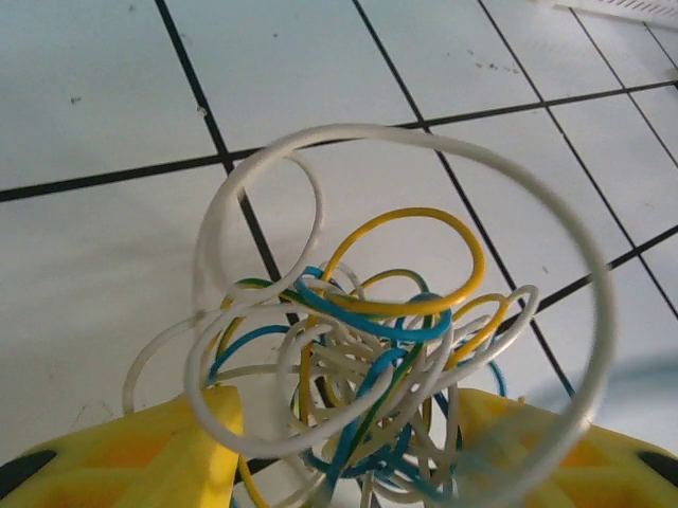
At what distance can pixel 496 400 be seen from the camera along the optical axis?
84 millimetres

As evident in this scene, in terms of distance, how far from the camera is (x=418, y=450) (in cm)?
9.5

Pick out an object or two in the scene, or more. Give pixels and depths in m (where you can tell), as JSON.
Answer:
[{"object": "white tiled desk", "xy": [95, 95], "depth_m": 0.144}, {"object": "cables", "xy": [371, 370]}]

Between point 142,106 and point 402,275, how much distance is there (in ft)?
0.371

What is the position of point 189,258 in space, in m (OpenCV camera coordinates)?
(-0.048, 0.001, 0.136)

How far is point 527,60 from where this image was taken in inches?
10.28

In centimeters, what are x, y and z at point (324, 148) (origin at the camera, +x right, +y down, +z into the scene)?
(-0.5, -4.5, 17.3)

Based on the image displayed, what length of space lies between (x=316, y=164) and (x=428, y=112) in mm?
74

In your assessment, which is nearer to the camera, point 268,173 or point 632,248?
point 268,173

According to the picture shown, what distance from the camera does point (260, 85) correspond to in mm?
173

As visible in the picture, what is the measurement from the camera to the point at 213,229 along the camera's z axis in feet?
0.464

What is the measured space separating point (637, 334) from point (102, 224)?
0.238 m

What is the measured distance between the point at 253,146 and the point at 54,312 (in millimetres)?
87

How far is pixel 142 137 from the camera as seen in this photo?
145mm

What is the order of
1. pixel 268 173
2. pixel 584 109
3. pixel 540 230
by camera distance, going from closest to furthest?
pixel 268 173, pixel 540 230, pixel 584 109

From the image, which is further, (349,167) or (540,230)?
(540,230)

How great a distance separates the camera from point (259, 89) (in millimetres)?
172

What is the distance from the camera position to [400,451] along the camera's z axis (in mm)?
94
